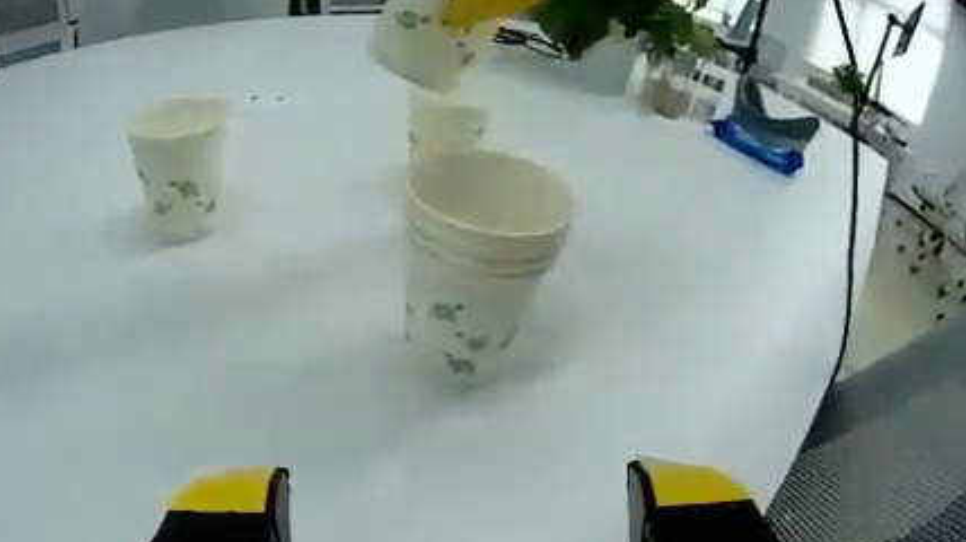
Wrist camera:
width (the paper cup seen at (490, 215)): 6.0 cm
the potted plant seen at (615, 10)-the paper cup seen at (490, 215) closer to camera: The paper cup
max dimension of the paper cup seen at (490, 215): 11.3 cm
